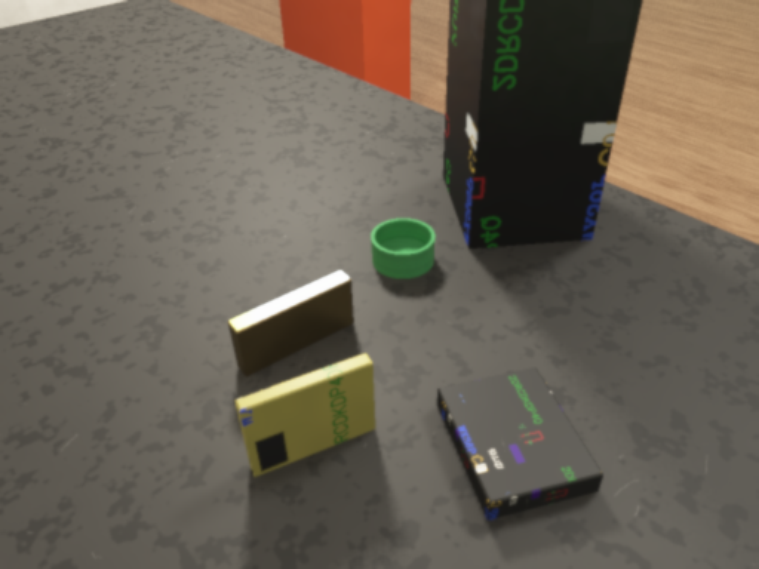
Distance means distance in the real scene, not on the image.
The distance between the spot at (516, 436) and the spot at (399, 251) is 161 mm.
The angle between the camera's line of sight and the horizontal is 38 degrees.
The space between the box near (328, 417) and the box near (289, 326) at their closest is 53 mm.
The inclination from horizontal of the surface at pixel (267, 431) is 90 degrees.
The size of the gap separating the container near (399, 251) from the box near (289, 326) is 43 mm.
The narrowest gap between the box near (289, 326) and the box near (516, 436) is 74 mm.
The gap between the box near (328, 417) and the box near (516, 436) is 32 mm.
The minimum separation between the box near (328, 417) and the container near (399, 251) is 110 mm.
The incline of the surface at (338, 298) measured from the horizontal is 90 degrees.
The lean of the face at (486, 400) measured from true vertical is 90 degrees.
